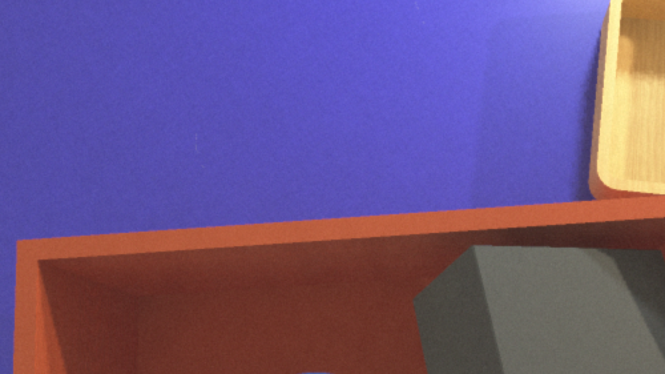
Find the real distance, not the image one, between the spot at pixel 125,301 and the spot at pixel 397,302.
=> 7.3 inches
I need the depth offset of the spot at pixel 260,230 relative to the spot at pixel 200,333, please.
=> -6.4 inches
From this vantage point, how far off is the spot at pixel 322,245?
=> 21.2 inches
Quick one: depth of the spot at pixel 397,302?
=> 26.6 inches
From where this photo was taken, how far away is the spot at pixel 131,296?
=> 27.1 inches
